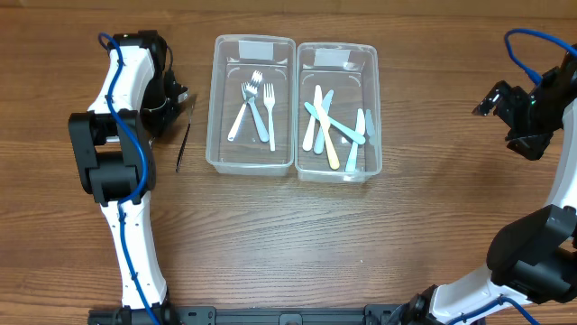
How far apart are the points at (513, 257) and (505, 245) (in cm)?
2.8
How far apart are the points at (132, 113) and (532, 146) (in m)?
0.645
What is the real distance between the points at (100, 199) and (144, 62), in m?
0.240
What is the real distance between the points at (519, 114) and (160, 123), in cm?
67.1
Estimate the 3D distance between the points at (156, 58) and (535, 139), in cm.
67.6
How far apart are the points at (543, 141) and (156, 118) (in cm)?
72.8
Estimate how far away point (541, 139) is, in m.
0.700
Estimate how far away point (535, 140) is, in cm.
69.7
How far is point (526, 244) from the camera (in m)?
0.459
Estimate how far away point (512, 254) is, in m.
0.474
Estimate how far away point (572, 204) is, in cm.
44.7
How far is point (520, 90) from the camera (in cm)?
70.2
